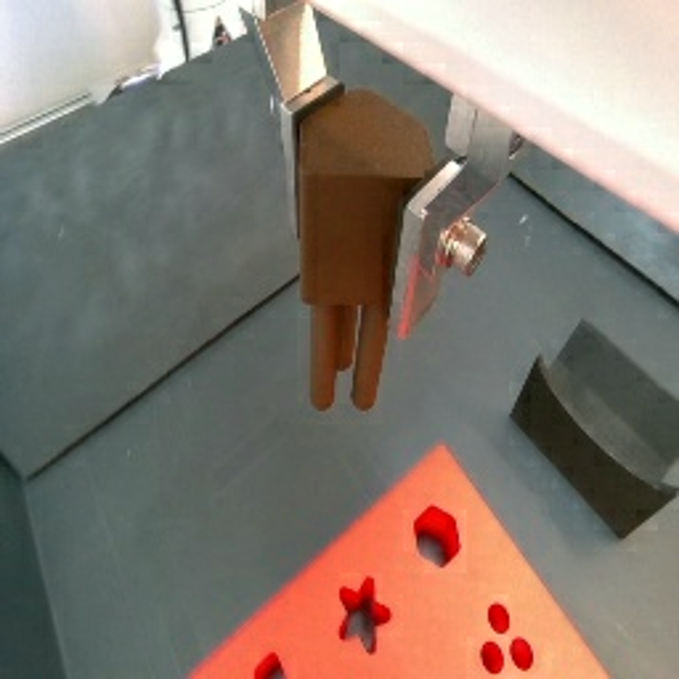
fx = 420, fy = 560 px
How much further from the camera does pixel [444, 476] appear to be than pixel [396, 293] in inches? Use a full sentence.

The extra depth of pixel [444, 476] over pixel [396, 293] is 7.7 in.

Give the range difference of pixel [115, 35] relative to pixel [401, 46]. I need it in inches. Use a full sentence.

Taking pixel [401, 46] as the reference, pixel [115, 35] is farther away by 27.1 in.

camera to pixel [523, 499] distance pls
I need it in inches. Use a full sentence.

Along the camera's viewing axis, pixel [523, 499] is 14.6 in out.

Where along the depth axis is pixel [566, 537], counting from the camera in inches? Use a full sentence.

From the lens, pixel [566, 537] is about 14.0 in away.

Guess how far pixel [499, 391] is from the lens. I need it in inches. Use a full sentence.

The camera is separated from pixel [499, 391] by 16.7 in.

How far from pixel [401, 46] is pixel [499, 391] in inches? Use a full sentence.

The distance from pixel [499, 391] to pixel [401, 46] is 15.0 in.

